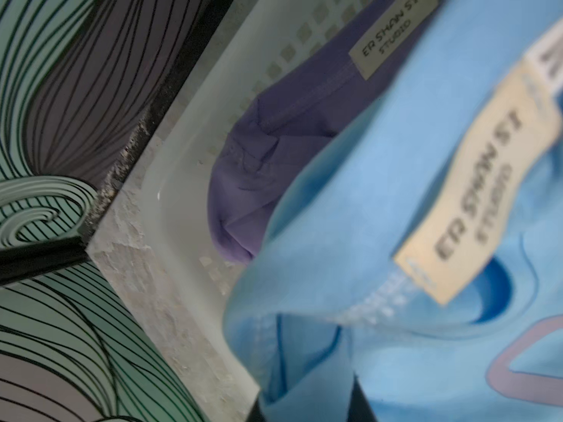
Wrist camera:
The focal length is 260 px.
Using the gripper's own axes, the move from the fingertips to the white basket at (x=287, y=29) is 0.010 m to the left, 0.112 m up and 0.080 m forward.
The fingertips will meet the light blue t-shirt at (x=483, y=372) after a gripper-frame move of 0.081 m to the right, 0.021 m down and 0.016 m forward.
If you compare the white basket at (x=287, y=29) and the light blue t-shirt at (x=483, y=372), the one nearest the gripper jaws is the light blue t-shirt.
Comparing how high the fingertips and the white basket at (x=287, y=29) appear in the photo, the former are lower.
